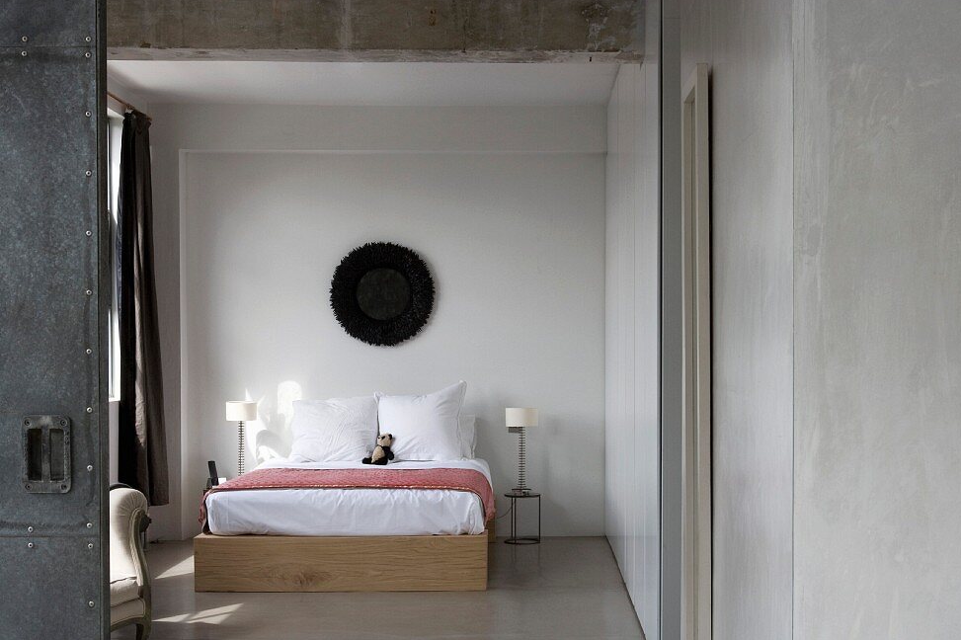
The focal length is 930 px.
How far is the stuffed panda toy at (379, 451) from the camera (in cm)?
628.9
